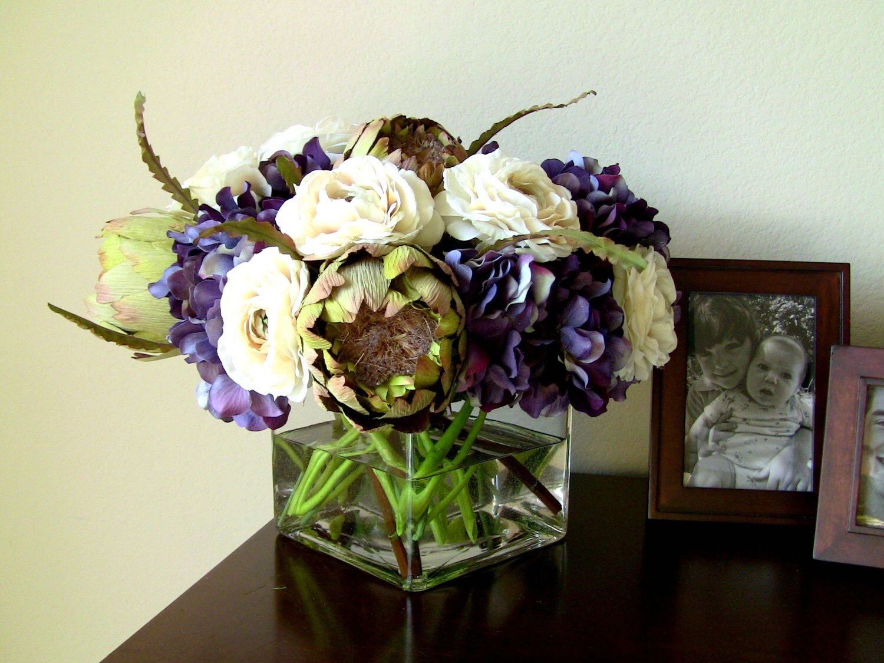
From this photo, how wide is the black and white photograph at (749,392)?
95 mm
Is the breadth of the dark brown photo frame at (677,372) smaller than 300 mm? Reply YES or NO.
YES
Which would need a longer box to fit in, the dark brown photo frame at (677,372) or the black and white photograph at (749,392)?
The dark brown photo frame
